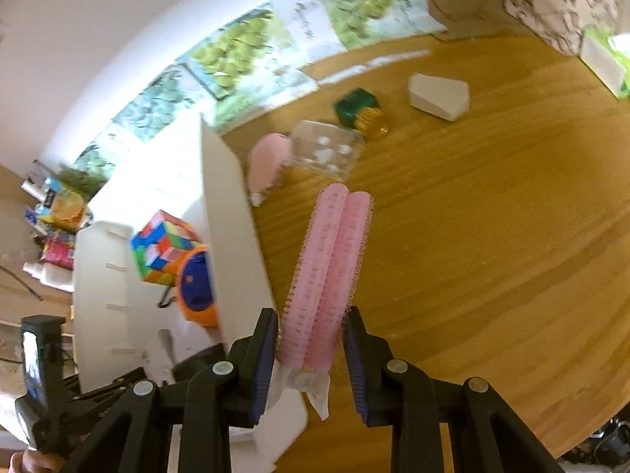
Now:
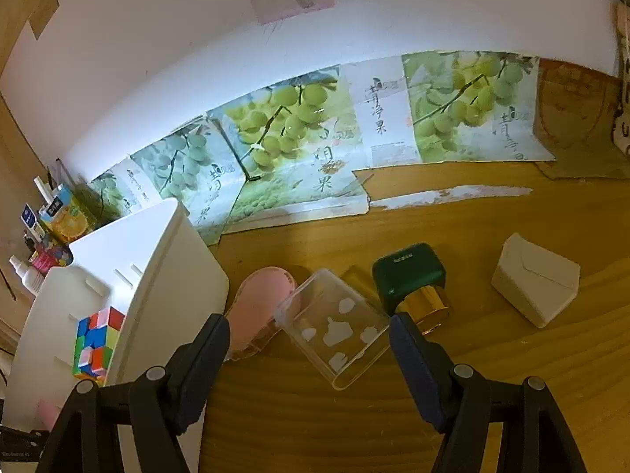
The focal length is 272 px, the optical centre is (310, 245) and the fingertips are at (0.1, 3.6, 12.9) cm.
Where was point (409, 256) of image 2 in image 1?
[354, 96]
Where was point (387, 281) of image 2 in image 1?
[343, 108]
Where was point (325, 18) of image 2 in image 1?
out of view
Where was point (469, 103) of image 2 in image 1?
[371, 4]
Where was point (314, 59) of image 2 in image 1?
[251, 1]
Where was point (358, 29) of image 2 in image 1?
out of view
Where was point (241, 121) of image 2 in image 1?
[204, 59]
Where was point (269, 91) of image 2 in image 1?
[222, 31]
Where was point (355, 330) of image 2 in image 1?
[335, 150]
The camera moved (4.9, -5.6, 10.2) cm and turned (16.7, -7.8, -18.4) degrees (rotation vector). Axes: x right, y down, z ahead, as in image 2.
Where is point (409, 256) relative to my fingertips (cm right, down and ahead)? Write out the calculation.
Same point in image 1: (354, 96)
Lens distortion: too large to triangulate
Estimated depth ~ 14.6 cm
Right of the camera ~ 5.5 cm
Down from the camera ~ 0.6 cm
From the fingertips = (right, down, depth) - fingertips = (5.5, 0.6, 14.6) - (0.1, 3.6, 12.9) = (5.4, -3.0, 1.7) cm
Is that point where the fingertips would close? no
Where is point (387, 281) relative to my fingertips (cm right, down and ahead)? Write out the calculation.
Same point in image 1: (343, 108)
Lens distortion: too large to triangulate
Estimated depth ~ 14.3 cm
Right of the camera ~ 4.2 cm
Down from the camera ~ 1.9 cm
From the fingertips = (right, down, depth) - fingertips = (4.2, 1.9, 14.3) - (0.1, 3.6, 12.9) = (4.1, -1.7, 1.4) cm
Is that point where the fingertips would close? no
